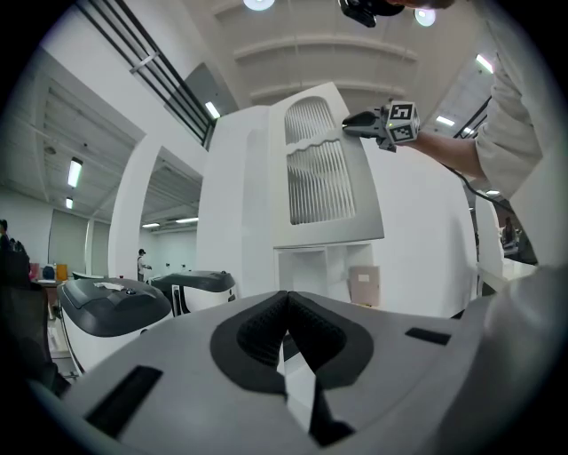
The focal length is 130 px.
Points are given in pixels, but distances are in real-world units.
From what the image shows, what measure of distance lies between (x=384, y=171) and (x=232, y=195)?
1.752 meters

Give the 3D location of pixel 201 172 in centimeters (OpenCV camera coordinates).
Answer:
(-124.7, -76.9, 170.2)

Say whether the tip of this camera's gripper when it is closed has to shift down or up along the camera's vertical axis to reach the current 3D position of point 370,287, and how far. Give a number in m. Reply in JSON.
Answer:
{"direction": "down", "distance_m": 0.434}

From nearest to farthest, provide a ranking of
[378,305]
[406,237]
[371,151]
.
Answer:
[378,305] → [406,237] → [371,151]

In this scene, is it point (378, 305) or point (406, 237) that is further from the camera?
point (406, 237)

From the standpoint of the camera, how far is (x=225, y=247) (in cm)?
141.3

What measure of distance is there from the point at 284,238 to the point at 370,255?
97.0 cm

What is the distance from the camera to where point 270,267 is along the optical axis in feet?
1.310

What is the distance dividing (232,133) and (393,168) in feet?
7.583

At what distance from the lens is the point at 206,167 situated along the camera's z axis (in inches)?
69.58

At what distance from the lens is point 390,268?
97.5 cm

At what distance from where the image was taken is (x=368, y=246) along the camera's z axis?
103.9 cm

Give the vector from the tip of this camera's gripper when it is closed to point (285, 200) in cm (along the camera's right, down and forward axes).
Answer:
(-1.1, -13.3, 31.2)

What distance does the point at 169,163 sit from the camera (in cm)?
130.8

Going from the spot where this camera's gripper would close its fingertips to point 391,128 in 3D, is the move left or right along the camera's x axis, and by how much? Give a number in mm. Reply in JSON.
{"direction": "right", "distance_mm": 229}

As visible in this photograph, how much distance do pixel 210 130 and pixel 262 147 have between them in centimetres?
249.9

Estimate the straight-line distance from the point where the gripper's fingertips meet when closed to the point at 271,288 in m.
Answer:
0.312

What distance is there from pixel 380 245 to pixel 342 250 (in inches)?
13.88

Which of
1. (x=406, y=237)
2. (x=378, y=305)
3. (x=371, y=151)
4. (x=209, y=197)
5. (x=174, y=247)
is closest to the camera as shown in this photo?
(x=378, y=305)

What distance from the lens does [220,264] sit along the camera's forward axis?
139.0 centimetres

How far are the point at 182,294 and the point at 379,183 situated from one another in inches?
79.34

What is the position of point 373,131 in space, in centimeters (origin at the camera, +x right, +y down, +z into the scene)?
(22.1, -24.0, 26.5)

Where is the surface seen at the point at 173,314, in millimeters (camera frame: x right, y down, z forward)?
(-865, 683, 736)

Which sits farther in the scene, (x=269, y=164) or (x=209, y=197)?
(x=209, y=197)

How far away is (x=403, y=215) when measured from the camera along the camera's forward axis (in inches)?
41.93

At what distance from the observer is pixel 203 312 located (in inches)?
2.75

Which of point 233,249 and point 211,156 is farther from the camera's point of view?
point 211,156
